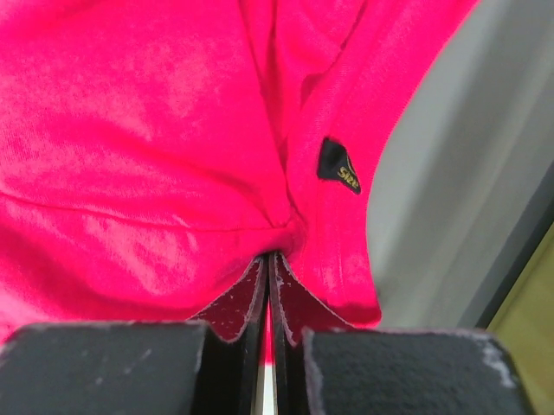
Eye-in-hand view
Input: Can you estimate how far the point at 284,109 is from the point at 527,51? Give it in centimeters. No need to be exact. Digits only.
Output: 10
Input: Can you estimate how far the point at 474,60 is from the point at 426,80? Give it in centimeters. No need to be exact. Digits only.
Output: 2
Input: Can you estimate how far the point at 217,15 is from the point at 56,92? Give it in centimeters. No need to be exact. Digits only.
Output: 6
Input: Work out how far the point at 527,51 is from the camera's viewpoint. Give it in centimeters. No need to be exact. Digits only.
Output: 13
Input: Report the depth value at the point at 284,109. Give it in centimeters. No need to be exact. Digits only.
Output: 12
